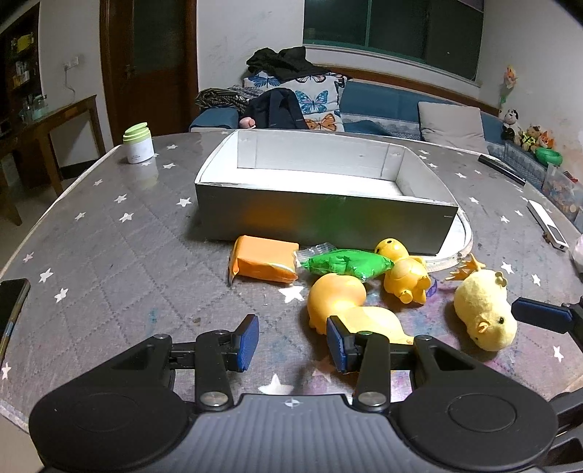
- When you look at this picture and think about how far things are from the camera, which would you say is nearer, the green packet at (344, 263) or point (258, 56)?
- the green packet at (344, 263)
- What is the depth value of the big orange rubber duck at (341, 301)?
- approx. 0.193 m
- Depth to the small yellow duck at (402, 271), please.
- approx. 0.223 m
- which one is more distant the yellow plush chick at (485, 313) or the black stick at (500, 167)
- the black stick
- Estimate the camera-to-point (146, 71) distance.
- approx. 1.643 m
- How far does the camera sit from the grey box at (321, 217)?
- approx. 0.265 m
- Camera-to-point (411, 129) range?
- approx. 1.784 m
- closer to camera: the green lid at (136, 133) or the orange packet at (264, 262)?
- the orange packet
